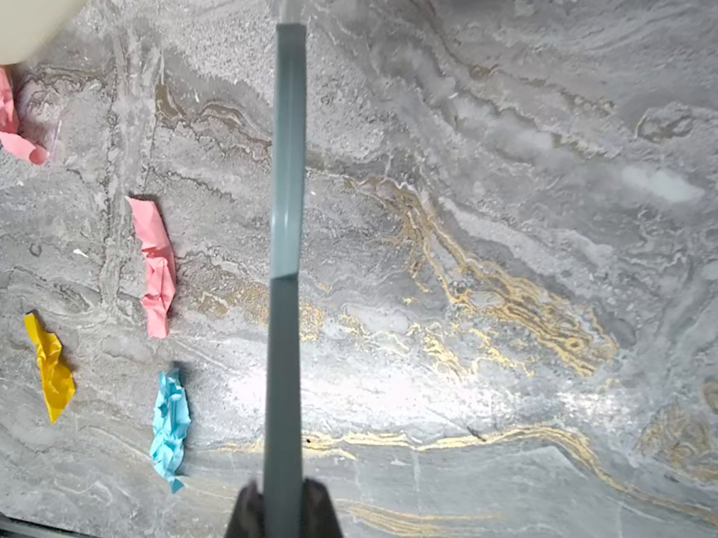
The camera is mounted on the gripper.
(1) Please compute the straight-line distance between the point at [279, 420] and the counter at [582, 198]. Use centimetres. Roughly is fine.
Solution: About 22 centimetres.
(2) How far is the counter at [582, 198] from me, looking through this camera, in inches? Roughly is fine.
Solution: It's 10 inches away.
